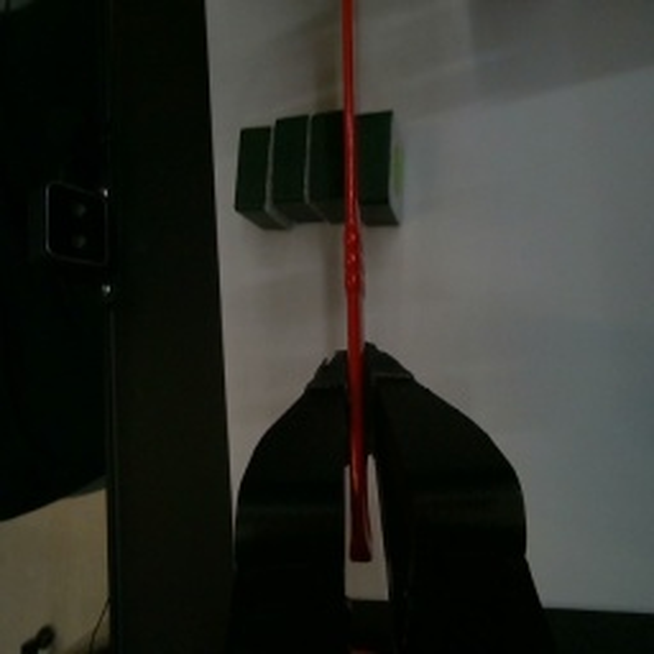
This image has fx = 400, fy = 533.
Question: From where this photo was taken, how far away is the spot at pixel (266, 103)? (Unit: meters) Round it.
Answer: Relative to the camera, the spot at pixel (266, 103) sits at a depth of 0.25 m.

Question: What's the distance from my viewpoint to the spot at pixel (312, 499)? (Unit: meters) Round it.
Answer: The camera depth at the spot at pixel (312, 499) is 0.07 m.

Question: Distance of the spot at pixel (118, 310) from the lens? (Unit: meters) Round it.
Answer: The image puts the spot at pixel (118, 310) at a depth of 0.28 m.

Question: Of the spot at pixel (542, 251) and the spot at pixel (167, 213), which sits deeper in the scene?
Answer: Given the spot at pixel (542, 251) and the spot at pixel (167, 213), the farther one from the lens is the spot at pixel (167, 213).

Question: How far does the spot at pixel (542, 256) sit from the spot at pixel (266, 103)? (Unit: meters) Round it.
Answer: The actual distance between the spot at pixel (266, 103) and the spot at pixel (542, 256) is close to 0.17 m.

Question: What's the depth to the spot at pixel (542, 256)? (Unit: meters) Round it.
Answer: The camera's distance to the spot at pixel (542, 256) comes out to 0.20 m.

